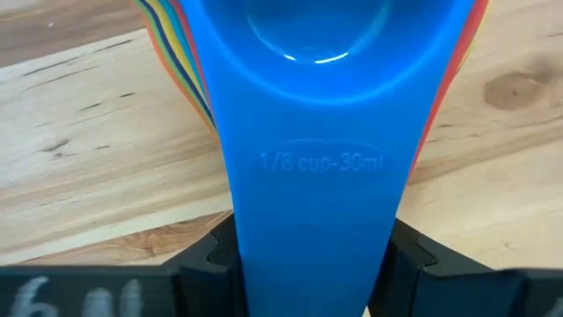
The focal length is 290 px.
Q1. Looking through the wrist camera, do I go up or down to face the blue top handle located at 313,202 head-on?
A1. Up.

